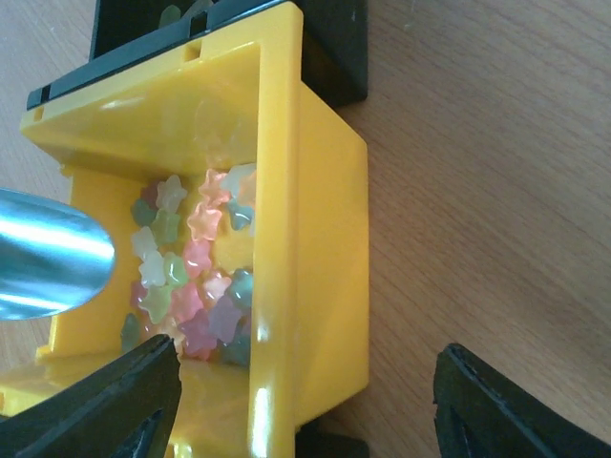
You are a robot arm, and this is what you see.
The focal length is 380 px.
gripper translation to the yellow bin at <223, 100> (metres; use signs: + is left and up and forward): [0.030, 0.056, 0.062]
